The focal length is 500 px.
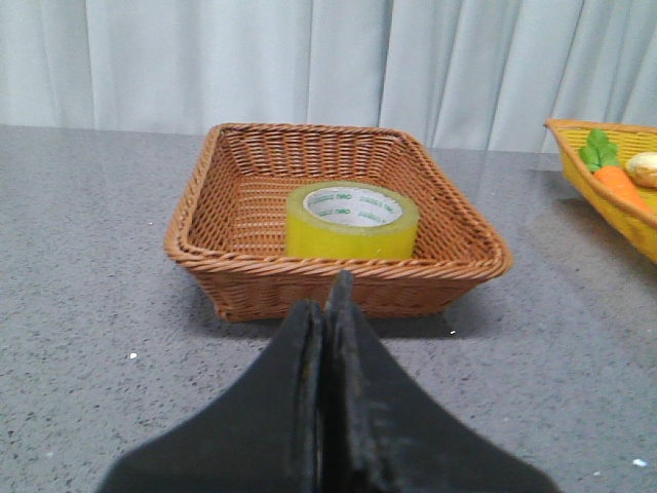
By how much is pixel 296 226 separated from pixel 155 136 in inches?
18.14

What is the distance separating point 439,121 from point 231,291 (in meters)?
0.574

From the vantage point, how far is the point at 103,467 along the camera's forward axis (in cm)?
25.4

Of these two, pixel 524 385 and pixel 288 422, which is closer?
pixel 288 422

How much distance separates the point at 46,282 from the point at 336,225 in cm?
23.0

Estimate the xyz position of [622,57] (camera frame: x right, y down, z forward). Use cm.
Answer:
(46.0, -26.2, 79.6)

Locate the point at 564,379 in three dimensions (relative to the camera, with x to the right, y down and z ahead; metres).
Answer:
(0.157, 0.104, 0.339)

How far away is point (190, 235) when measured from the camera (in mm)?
360

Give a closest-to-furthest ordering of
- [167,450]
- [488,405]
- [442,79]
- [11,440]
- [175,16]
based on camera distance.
[167,450] < [11,440] < [488,405] < [175,16] < [442,79]

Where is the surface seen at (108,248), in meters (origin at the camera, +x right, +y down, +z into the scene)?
(-0.197, 0.022, 0.450)

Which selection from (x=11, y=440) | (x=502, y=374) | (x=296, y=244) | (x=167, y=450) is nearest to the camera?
(x=167, y=450)

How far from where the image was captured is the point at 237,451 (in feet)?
0.200

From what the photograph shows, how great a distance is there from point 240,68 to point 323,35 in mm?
131

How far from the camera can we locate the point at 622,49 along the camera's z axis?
0.790 meters

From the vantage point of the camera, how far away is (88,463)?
25.5 cm

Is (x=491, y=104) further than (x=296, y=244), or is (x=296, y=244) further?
(x=491, y=104)

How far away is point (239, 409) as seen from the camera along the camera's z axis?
72 millimetres

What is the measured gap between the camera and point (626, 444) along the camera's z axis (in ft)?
0.958

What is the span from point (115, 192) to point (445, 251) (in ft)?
1.199

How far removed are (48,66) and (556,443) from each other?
2.495 feet

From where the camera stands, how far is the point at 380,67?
76.5 centimetres

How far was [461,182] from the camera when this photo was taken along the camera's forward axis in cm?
68.2

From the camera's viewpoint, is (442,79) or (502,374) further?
(442,79)
